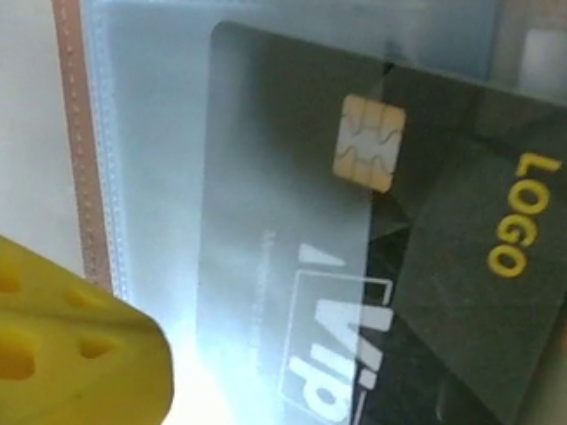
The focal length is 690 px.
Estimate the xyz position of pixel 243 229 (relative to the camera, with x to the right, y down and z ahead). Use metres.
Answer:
(-0.006, 0.003, 0.107)

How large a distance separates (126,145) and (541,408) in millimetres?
76

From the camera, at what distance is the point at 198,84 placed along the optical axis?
10.3 centimetres

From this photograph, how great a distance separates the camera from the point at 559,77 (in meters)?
0.082

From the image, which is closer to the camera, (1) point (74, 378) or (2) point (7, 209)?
(1) point (74, 378)

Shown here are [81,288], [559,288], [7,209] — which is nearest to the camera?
[559,288]

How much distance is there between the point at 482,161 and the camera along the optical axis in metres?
0.083

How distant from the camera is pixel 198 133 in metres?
0.106

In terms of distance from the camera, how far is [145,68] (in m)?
0.109

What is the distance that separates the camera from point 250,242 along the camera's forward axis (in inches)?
4.21

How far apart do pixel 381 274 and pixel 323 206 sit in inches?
0.48

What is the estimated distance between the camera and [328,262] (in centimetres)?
9.9

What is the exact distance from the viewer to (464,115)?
3.25 inches

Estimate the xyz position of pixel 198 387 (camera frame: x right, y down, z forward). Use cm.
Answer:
(-1.6, 3.4, 12.9)

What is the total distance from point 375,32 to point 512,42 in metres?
0.015

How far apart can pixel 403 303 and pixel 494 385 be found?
1.6 cm

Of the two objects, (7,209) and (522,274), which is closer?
(522,274)

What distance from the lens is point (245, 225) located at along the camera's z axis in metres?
0.106

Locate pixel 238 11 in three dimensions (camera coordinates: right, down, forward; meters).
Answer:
(-0.006, -0.027, 0.096)

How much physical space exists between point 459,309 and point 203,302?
0.153 ft

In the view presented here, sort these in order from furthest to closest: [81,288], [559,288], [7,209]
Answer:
1. [7,209]
2. [81,288]
3. [559,288]

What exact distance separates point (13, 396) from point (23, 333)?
1.3 centimetres
